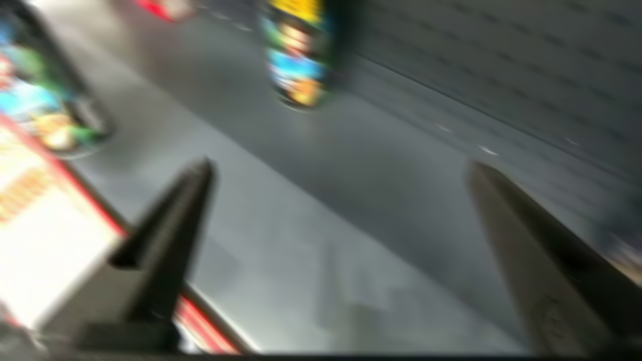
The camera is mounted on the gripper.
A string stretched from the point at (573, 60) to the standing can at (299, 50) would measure 24 cm.
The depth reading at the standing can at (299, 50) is 35 cm.
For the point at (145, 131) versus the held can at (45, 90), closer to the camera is the held can at (45, 90).
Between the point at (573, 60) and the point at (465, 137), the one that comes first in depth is the point at (573, 60).
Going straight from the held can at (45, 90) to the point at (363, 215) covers 33 cm.
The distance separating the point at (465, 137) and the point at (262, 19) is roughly 31 cm.
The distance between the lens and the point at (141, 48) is 50 cm.
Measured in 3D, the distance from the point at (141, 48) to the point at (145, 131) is 17 cm.
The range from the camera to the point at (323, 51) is 36 cm.
